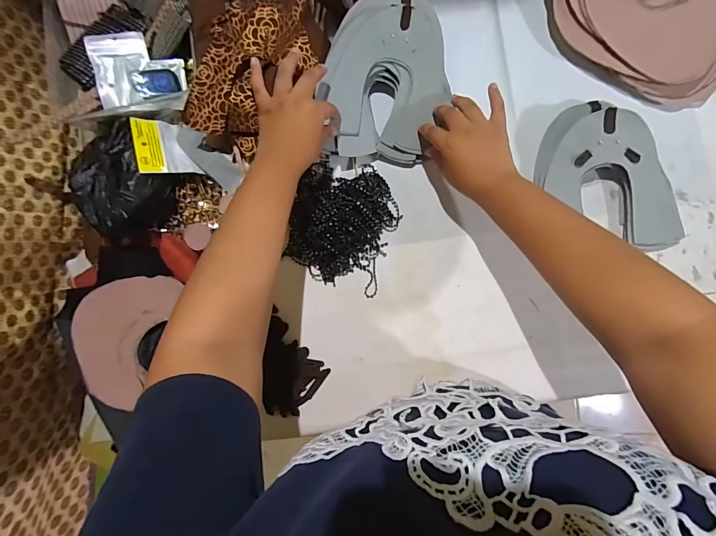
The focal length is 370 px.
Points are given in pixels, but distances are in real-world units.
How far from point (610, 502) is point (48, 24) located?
2.506 ft

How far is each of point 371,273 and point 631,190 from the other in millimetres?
332

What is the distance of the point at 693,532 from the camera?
14.8 cm

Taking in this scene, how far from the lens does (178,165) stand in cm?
46.5

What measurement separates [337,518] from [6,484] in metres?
0.498

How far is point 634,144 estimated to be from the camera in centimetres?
43.2

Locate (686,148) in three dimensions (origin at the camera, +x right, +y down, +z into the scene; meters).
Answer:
(0.417, -0.151, 0.464)

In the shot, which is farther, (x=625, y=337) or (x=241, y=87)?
(x=241, y=87)

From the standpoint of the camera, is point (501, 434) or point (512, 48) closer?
point (501, 434)

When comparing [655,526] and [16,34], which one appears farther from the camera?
[16,34]

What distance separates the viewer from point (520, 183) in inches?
14.62

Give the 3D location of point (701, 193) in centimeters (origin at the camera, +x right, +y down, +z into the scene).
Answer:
(43.1, -9.4, 45.8)

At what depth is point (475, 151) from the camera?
0.397m

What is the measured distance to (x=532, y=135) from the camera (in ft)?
1.582

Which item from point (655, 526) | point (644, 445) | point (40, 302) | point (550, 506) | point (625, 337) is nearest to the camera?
point (655, 526)

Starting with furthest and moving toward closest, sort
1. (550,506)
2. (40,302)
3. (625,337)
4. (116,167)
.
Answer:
1. (40,302)
2. (116,167)
3. (625,337)
4. (550,506)

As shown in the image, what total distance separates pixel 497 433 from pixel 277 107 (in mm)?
366

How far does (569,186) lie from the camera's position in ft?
1.475

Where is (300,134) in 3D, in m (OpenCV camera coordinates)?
(-0.061, -0.142, 0.389)

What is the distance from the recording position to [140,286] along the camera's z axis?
1.611 ft

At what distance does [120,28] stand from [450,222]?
509mm

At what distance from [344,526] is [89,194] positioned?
1.555 feet

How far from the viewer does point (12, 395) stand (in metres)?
0.436
